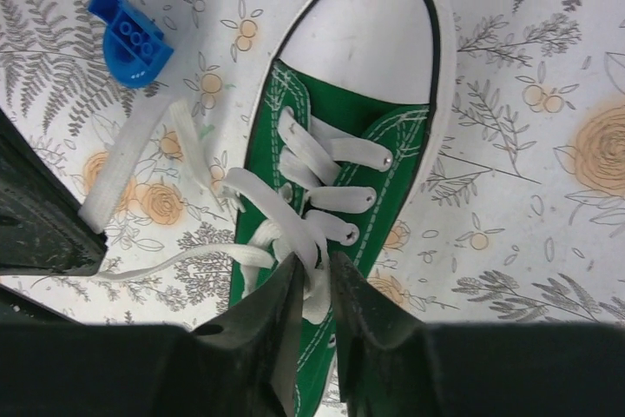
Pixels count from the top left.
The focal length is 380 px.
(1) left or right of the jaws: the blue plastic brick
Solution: Left.
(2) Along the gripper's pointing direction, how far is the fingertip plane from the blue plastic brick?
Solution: 11.4 cm.
